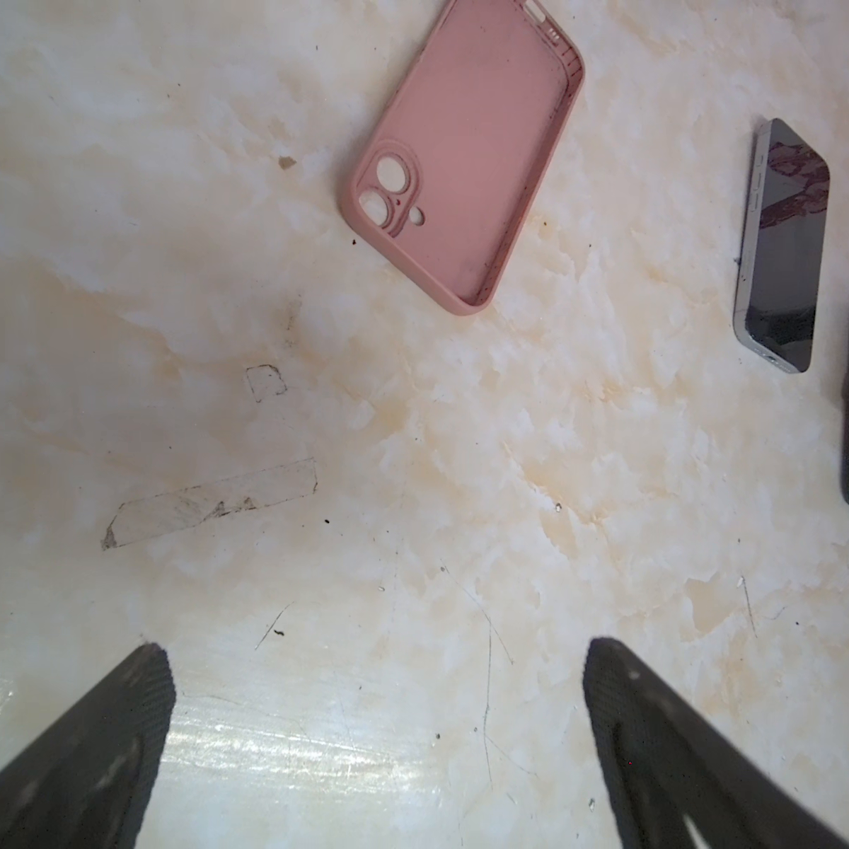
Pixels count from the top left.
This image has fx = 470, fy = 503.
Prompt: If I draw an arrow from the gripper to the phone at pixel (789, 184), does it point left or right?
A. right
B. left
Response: A

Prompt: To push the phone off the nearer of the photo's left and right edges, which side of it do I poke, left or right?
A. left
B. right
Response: A

